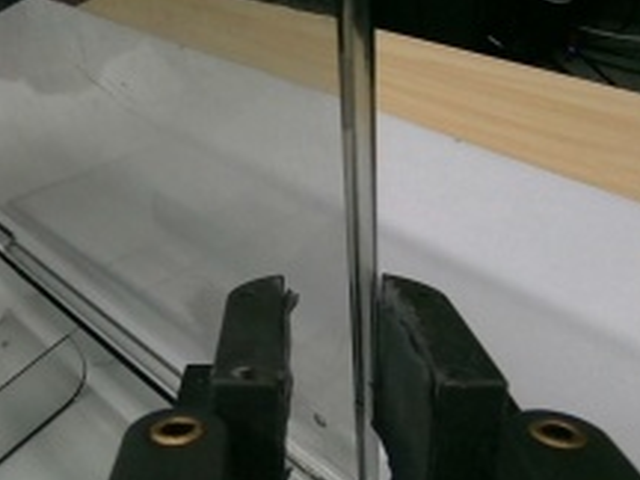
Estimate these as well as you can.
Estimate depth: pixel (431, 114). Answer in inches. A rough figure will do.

14

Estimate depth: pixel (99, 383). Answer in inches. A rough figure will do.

8

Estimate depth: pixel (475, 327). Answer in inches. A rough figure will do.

8

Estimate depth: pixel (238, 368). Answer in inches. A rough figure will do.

3

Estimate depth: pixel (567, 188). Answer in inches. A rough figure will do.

10

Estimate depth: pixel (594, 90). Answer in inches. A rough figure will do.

13

